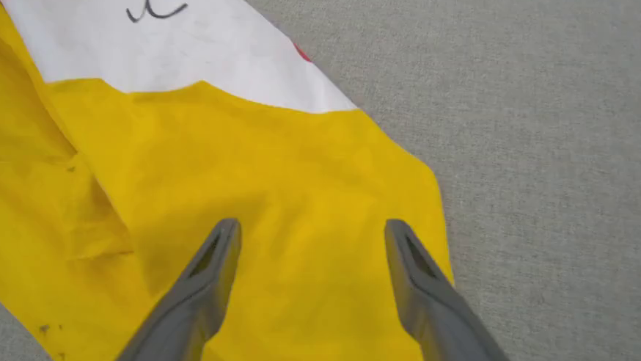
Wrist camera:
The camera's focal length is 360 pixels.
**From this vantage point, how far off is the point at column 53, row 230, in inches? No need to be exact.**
7

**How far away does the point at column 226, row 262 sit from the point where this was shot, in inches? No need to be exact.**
4

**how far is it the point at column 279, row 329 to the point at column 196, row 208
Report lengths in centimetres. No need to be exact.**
7

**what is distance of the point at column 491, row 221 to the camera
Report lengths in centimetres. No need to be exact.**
18

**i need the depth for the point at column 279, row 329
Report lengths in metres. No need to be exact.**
0.16

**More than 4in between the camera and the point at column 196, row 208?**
yes

